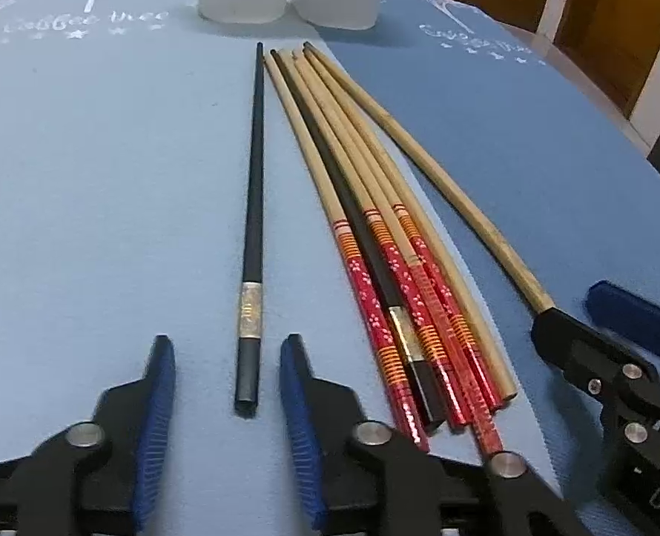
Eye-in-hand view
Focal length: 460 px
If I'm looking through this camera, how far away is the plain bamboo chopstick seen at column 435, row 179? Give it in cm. Roughly 20.2 centimeters.
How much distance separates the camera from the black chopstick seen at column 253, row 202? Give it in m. Roughly 0.164 meters.
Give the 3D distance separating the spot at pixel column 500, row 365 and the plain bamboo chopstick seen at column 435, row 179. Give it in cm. Roughly 9.4 centimeters.
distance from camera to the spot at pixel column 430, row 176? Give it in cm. Roughly 20.5 centimeters.
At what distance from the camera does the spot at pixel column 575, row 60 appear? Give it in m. Roughly 2.237 meters.
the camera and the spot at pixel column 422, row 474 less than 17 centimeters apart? Yes.
